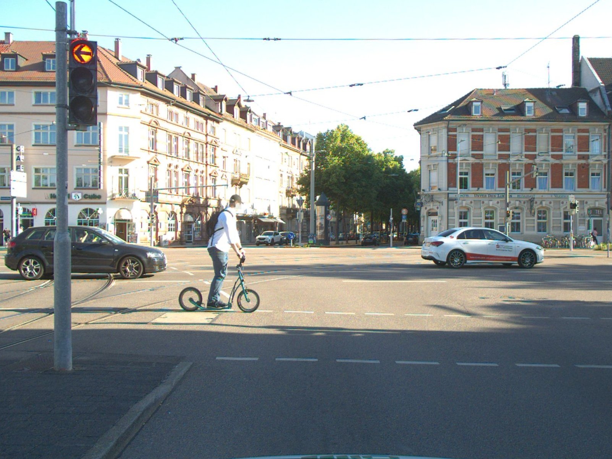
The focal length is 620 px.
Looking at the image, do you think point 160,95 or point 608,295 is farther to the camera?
point 160,95

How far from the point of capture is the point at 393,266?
22492mm

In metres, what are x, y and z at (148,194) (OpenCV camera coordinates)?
(-14.90, -3.14, 58.72)

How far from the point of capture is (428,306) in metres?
11.9

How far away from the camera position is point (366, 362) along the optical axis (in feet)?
22.6

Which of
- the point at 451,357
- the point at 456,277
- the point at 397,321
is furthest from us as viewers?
the point at 456,277

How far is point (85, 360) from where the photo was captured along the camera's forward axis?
21.8 ft

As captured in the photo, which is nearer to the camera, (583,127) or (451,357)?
(451,357)

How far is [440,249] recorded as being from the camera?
22.1 meters

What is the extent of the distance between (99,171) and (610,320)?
53424 mm

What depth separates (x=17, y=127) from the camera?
5749 cm

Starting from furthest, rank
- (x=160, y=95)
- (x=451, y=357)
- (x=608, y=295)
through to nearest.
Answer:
1. (x=160, y=95)
2. (x=608, y=295)
3. (x=451, y=357)

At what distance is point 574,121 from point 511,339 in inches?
2140

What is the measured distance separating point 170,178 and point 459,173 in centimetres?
2995

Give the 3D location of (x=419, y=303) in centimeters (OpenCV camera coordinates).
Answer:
(225, 140, 1217)

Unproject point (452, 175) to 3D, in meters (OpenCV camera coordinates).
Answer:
(13.72, -4.82, 57.64)

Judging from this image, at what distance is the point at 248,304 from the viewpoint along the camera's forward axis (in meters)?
10.4

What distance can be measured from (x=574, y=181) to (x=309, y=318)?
5452cm

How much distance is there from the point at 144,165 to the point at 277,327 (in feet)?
177

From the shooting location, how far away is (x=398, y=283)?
53.3ft

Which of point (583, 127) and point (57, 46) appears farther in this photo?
point (583, 127)

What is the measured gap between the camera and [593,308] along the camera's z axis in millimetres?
11712

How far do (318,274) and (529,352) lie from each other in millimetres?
11258
